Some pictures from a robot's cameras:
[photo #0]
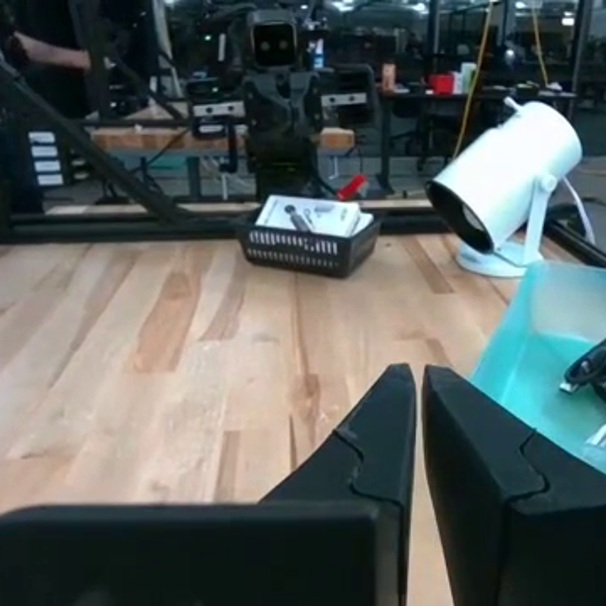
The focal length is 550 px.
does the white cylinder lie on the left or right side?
Right

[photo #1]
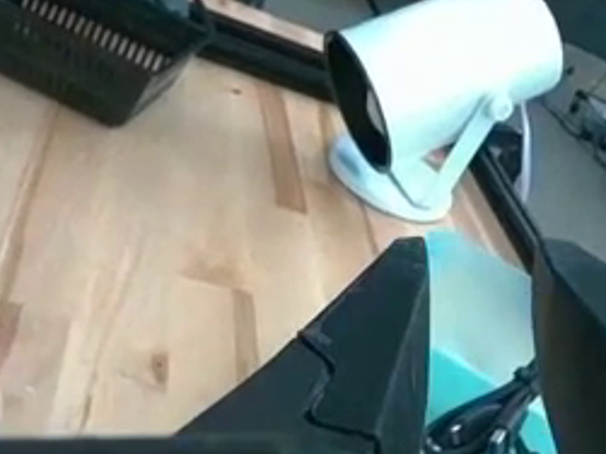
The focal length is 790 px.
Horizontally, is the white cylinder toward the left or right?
Right

